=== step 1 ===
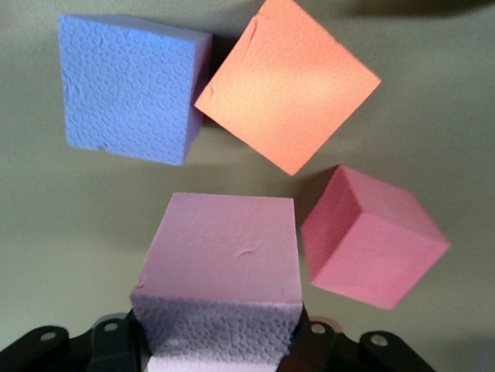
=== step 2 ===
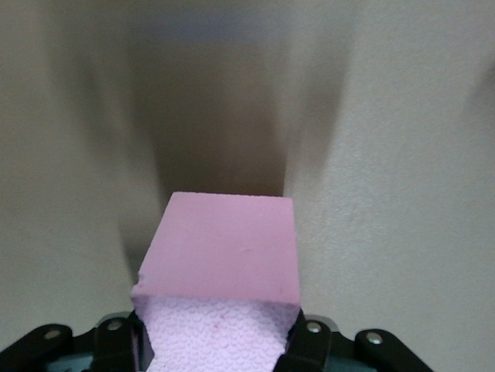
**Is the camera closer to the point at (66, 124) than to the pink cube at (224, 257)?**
no

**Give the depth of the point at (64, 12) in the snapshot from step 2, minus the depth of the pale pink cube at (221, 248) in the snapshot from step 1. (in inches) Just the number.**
0.9

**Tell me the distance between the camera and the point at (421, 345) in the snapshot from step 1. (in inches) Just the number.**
12.6

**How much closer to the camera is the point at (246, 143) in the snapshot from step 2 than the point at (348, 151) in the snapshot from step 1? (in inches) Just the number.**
2.1

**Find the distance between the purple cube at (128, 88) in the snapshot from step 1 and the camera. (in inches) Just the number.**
5.7

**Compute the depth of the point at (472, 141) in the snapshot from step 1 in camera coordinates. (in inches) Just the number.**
8.5

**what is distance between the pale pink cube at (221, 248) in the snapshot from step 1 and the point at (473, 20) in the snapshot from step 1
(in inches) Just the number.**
7.4

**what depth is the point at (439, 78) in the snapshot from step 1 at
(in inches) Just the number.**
7.7

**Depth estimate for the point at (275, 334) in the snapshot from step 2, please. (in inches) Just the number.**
4.5

